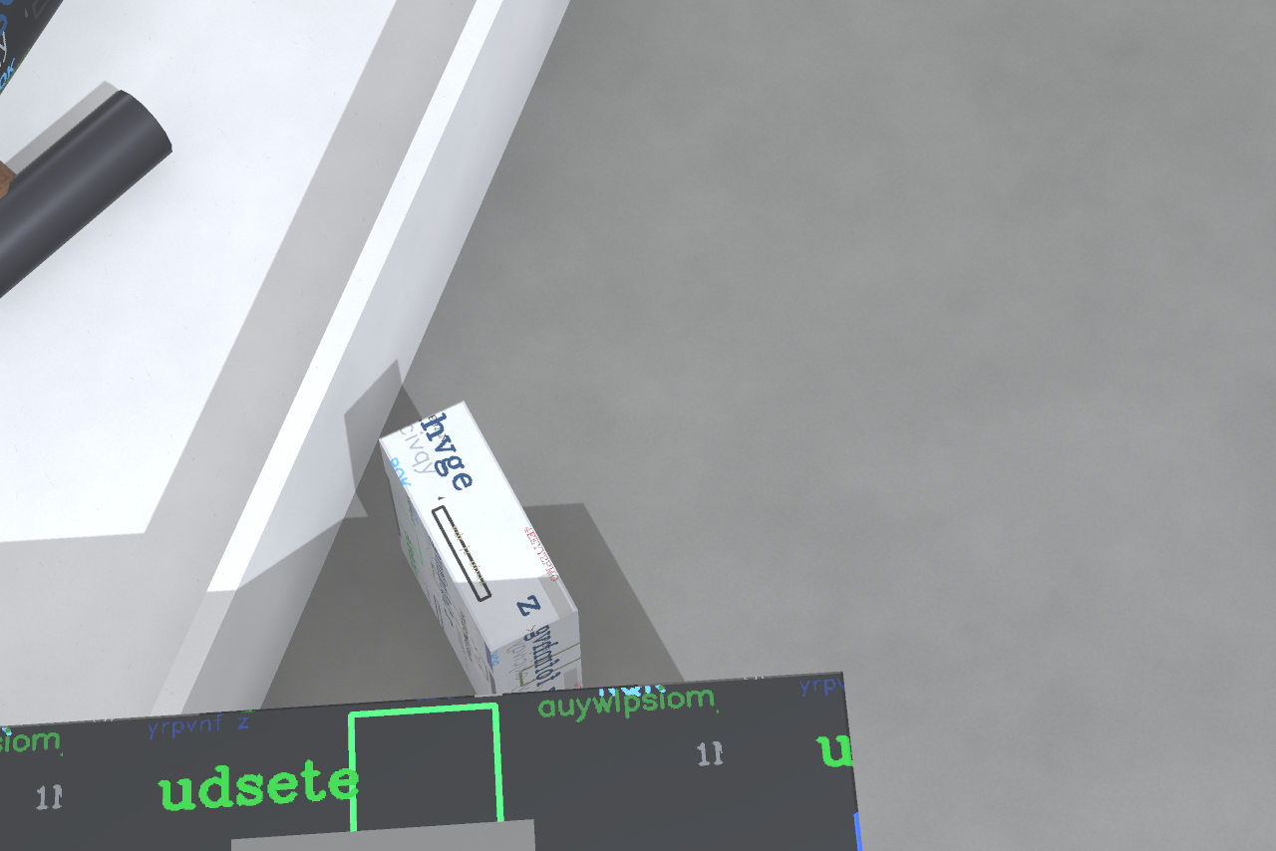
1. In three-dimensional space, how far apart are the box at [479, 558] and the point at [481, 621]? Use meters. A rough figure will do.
0.02 m
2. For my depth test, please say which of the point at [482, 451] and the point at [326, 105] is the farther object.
the point at [326, 105]
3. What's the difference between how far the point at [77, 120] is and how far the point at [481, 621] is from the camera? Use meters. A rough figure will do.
0.16 m
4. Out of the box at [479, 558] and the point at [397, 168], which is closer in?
the box at [479, 558]
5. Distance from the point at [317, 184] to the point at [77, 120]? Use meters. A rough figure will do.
0.09 m
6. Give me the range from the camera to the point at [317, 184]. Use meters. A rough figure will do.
0.86 m
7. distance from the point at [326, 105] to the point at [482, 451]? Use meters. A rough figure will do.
0.20 m
